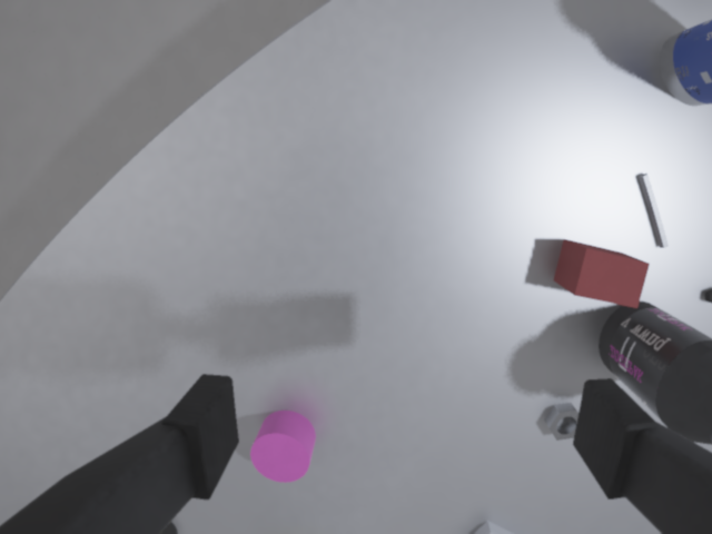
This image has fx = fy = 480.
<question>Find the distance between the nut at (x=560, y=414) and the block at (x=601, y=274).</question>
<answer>3.5 inches.</answer>
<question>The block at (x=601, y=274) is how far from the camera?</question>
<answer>8.4 inches.</answer>
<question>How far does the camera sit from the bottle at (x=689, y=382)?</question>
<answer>6.5 inches.</answer>
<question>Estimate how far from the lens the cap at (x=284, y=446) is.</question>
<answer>9.7 inches.</answer>
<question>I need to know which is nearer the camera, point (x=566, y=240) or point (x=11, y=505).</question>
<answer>Point (x=566, y=240).</answer>
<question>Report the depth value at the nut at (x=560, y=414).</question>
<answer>9.9 inches.</answer>
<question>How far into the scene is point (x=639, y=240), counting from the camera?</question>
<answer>9.4 inches.</answer>
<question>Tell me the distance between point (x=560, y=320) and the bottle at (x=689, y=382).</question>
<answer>3.6 inches.</answer>
